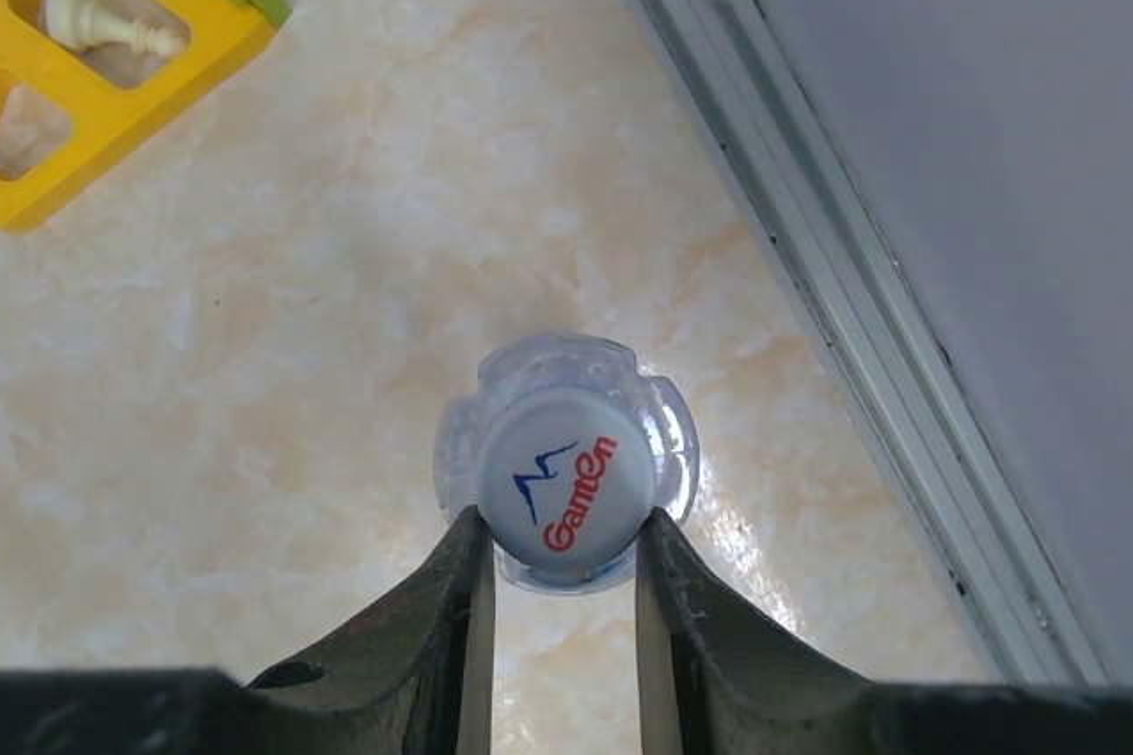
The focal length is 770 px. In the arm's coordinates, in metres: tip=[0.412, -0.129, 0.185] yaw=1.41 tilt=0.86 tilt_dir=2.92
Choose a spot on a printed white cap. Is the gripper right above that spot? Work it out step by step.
Printed white cap: at (569, 475)
Where the gripper would land: (571, 518)
Offset right in the picture ≈ -0.002 m
Offset up in the picture ≈ 0.010 m
Picture right, in the arm's axes = (cos(yaw), sin(yaw)) = (cos(1.41), sin(1.41)) = (0.160, 0.987)
Picture up, in the arm's axes = (-sin(yaw), cos(yaw)) = (-0.987, 0.160)
Move = offset right × picture right + offset up × picture up = -0.002 × (0.160, 0.987) + 0.010 × (-0.987, 0.160) = (-0.010, 0.000) m
New position = tip + move = (0.412, -0.129) + (-0.010, 0.000) = (0.402, -0.129) m
Length of the move = √((-0.010)² + 0.000²) = 0.010 m
Lined up (within 0.02 m)? 0.010 < 0.02, so yes
